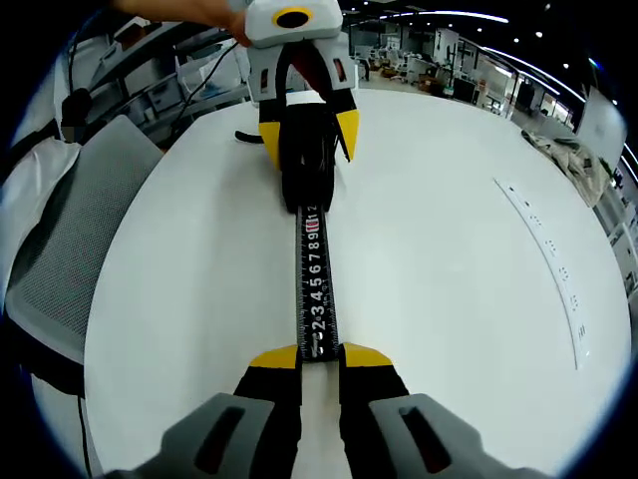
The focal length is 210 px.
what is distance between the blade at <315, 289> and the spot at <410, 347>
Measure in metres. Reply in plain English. The distance separating the blade at <315, 289> and the spot at <410, 347> is roughly 0.076 m.
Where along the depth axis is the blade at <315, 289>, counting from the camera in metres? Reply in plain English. The estimated depth of the blade at <315, 289> from the camera is 0.133 m.
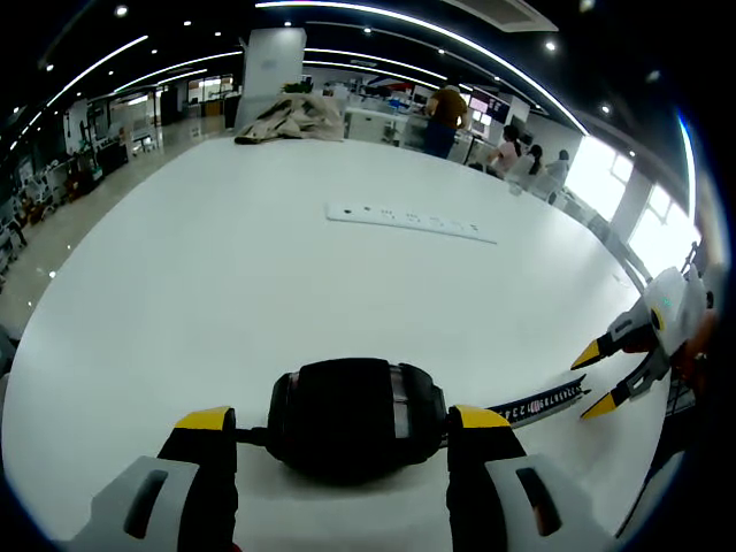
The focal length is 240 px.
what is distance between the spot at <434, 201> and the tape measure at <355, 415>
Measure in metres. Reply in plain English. The distance separating the spot at <434, 201> and the tape measure at <355, 415> is roughly 0.460 m.
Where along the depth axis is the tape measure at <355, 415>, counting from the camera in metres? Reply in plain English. The estimated depth of the tape measure at <355, 415> from the camera is 0.072 m.
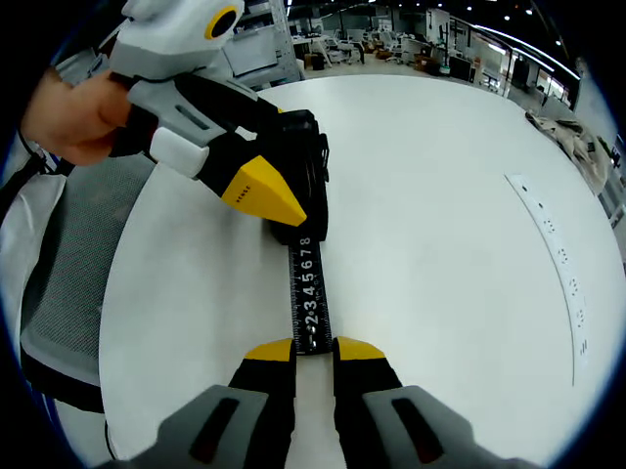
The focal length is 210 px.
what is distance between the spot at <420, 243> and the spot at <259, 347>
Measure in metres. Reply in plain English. The distance separating the spot at <420, 243> and the spot at <259, 347> is roughly 0.137 m.
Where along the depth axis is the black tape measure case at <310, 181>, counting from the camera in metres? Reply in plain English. The estimated depth of the black tape measure case at <310, 181> from the camera is 0.121 m.
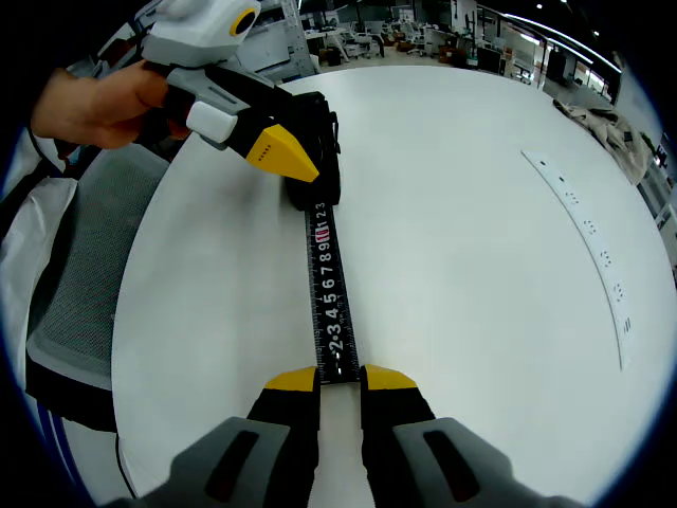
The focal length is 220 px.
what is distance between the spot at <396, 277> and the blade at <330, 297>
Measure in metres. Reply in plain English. The distance separating the spot at <396, 277> and the blade at <330, 297> is roughly 0.049 m.
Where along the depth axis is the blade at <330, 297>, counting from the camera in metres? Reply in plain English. The estimated depth of the blade at <330, 297> from the camera is 0.130 m.
